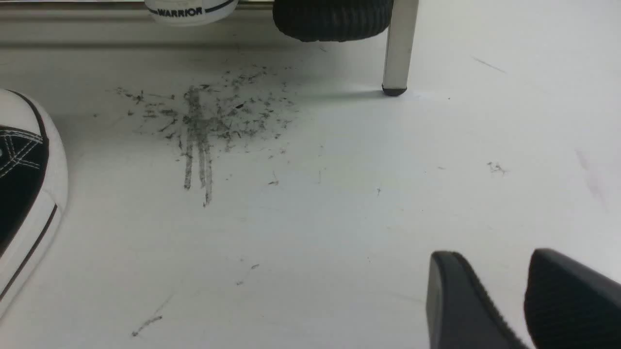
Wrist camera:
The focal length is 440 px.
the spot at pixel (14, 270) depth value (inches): 9.5
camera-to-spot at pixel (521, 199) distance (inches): 12.0
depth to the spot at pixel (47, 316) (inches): 9.4
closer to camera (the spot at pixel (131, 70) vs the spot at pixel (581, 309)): spot at pixel (581, 309)
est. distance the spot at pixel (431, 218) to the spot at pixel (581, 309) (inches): 8.1
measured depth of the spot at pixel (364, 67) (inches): 17.1
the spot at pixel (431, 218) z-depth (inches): 11.5
